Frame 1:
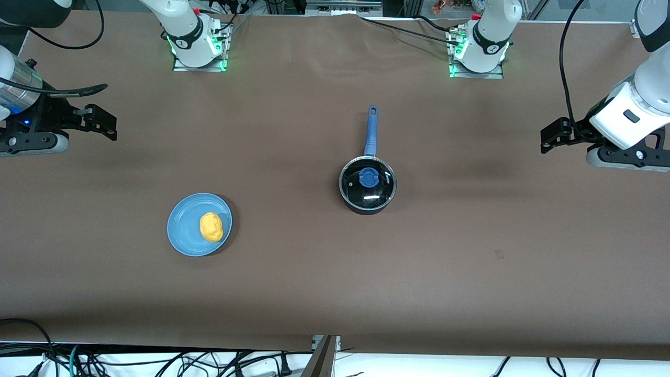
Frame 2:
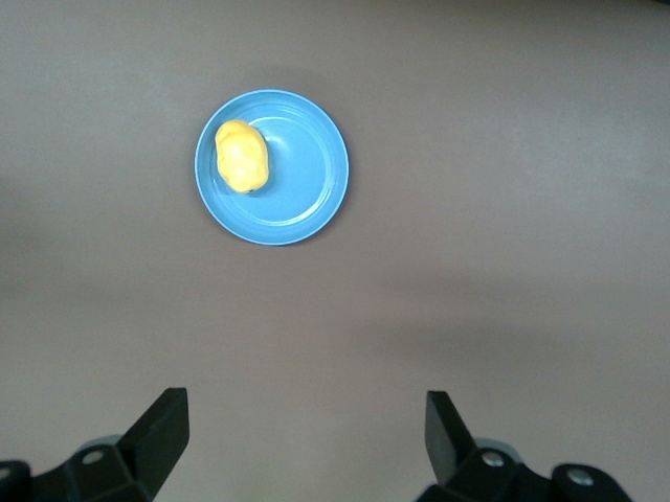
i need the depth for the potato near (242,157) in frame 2 about 496 mm
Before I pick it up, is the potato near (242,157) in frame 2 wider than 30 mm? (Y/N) Y
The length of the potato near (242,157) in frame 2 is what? about 92 mm
